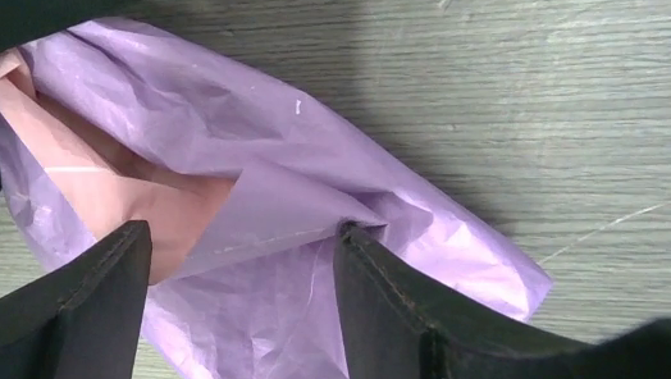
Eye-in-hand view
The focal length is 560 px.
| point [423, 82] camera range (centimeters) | 18.2 |
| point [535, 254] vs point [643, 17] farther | point [535, 254] |
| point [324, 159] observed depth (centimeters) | 15.5 |
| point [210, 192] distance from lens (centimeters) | 15.4 |
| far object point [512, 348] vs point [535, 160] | point [535, 160] |
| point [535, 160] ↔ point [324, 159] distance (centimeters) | 7.7 |
